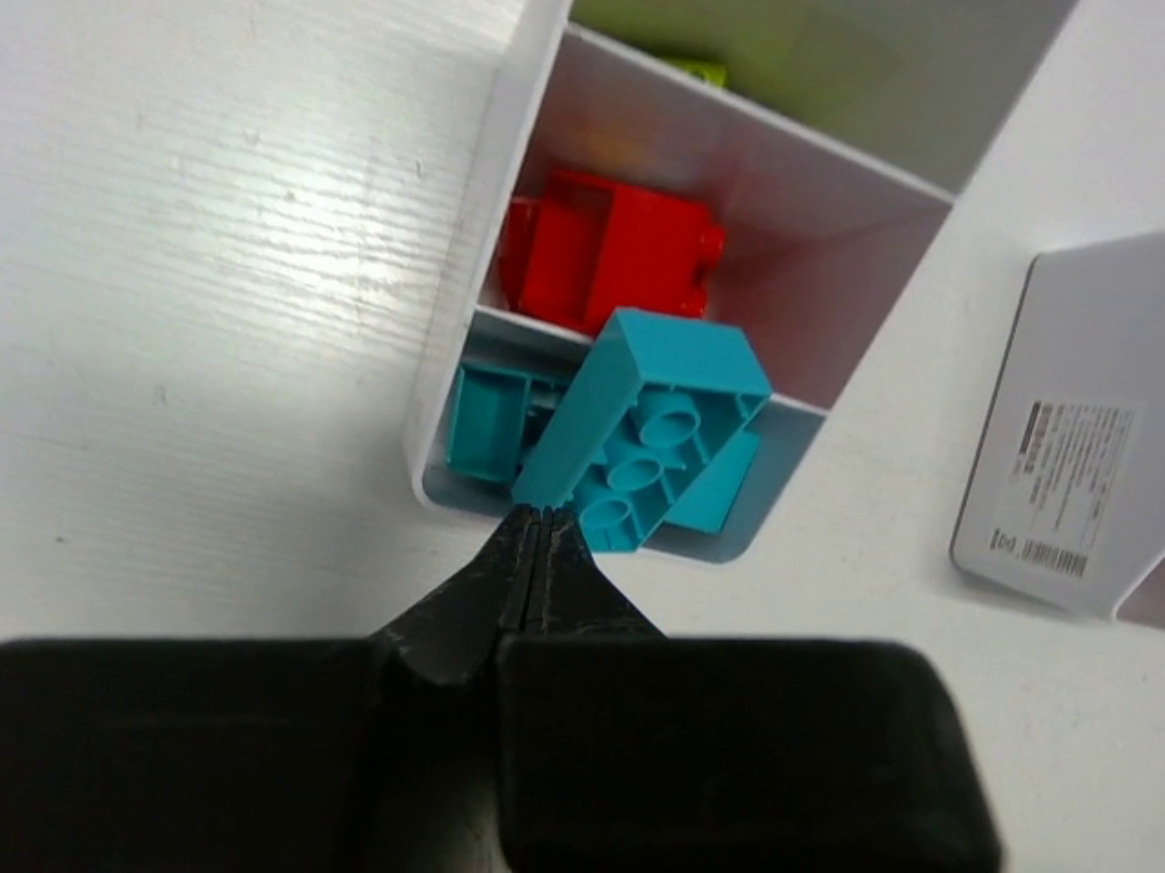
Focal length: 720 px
If the blue brick at (483, 417) marks the destination, how far should the barcode label at (1065, 437) travel left/right, up/down and forward/back as the camera sees it? Give it in cm. Use signs: + is right and up and forward. Format: JSON Answer: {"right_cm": -21.5, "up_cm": 0.5, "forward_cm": -6.7}
Is the barcode label narrower than 10 centimetres or not? Format: JSON Answer: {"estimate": true}
